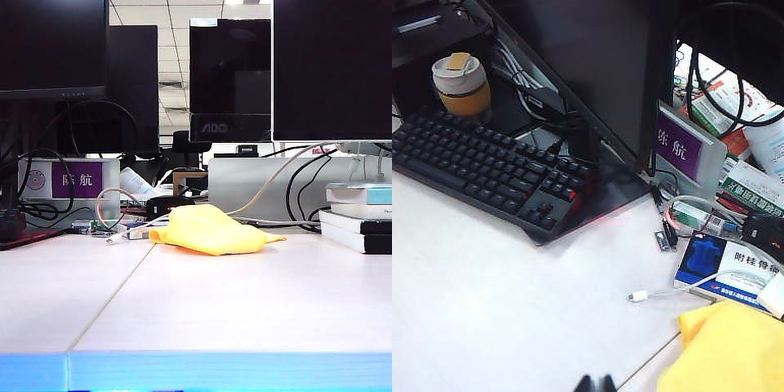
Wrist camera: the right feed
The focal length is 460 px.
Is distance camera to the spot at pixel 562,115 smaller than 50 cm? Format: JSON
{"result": false}
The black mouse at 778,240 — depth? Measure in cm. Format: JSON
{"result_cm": 63.2}
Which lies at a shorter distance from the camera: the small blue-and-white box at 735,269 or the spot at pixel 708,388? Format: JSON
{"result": "spot at pixel 708,388"}
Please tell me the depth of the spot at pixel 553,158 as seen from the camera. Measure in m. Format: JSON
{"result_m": 0.755}
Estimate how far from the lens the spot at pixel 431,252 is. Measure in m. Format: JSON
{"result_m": 0.709}
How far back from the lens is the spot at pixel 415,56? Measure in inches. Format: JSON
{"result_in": 33.3}
